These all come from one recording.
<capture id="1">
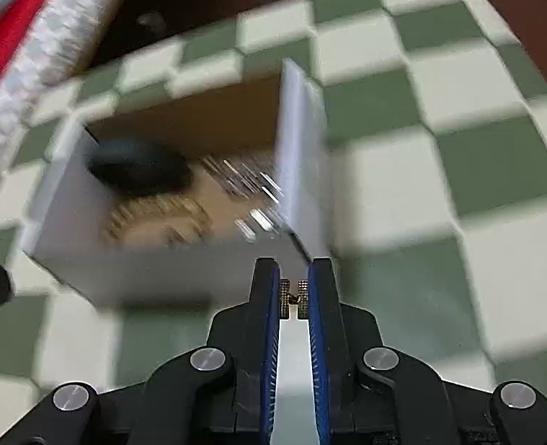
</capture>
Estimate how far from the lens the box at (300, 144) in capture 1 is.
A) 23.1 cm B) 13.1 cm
A
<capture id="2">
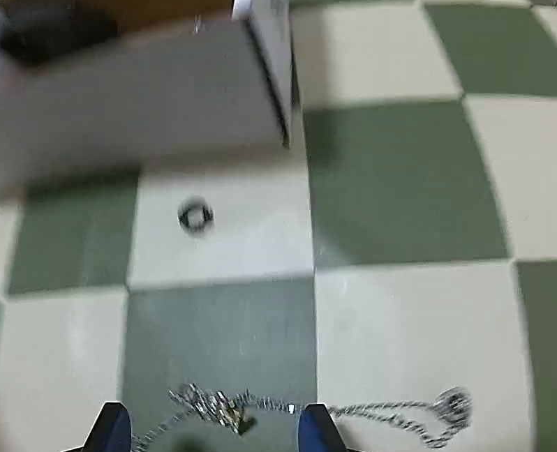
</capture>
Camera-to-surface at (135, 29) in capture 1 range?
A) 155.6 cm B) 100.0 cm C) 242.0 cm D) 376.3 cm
A
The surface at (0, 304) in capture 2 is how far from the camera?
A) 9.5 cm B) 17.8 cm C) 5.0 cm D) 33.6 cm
B
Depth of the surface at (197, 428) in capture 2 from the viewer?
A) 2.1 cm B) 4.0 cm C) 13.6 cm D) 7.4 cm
C
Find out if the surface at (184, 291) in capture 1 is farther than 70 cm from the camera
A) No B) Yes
A
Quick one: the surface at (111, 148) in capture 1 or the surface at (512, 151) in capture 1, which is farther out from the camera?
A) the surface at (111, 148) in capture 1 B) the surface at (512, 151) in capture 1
A
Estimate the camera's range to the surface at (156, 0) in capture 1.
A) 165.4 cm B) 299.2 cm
A
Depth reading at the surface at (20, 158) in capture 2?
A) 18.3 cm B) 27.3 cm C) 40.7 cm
A
